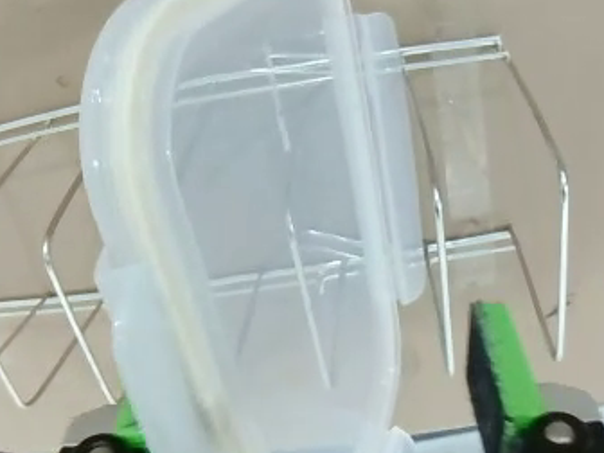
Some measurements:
**Question:** Depth estimate for the surface at x=520, y=315, please.
**Answer:** It's roughly 29.7 cm from the lens.

**Question:** What is the depth value of the surface at x=583, y=121?
**Answer:** Somewhere near 24.6 cm.

**Question:** Is the surface at x=315, y=8 less than 10 cm out from the lens? True or false?
**Answer:** false

**Question:** Would the surface at x=85, y=31 be more than 11 cm from the camera in this shot? True or false?
**Answer:** true

**Question:** How far into the scene is the surface at x=595, y=274, counting from the camera?
**Answer:** Maybe 28.2 cm.

